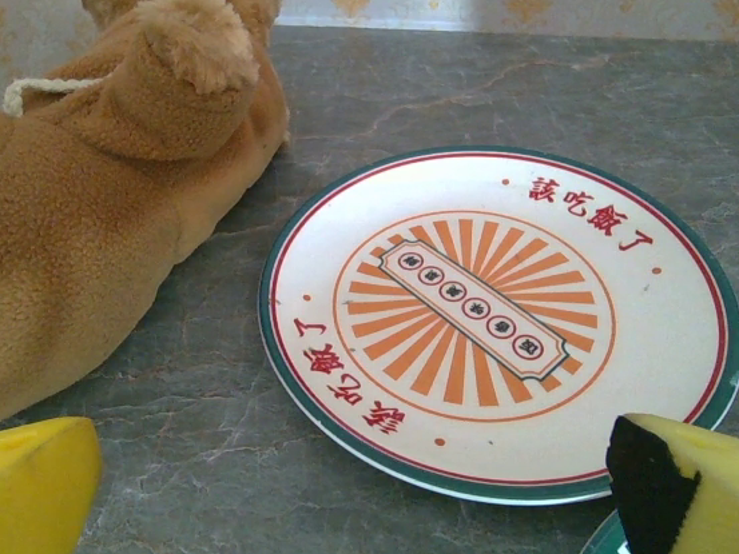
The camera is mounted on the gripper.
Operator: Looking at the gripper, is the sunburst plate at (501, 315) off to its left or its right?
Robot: Right.
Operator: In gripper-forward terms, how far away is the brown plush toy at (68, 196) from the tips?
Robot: 0.097 m.
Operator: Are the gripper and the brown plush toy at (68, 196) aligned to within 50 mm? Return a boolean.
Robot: False
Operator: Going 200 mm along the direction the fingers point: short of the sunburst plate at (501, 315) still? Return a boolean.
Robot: False
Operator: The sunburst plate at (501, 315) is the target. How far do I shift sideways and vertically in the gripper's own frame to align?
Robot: 0.062 m right / 0.044 m down.
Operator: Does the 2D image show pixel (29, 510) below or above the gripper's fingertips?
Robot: Below.
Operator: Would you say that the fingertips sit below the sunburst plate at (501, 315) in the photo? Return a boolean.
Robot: True.
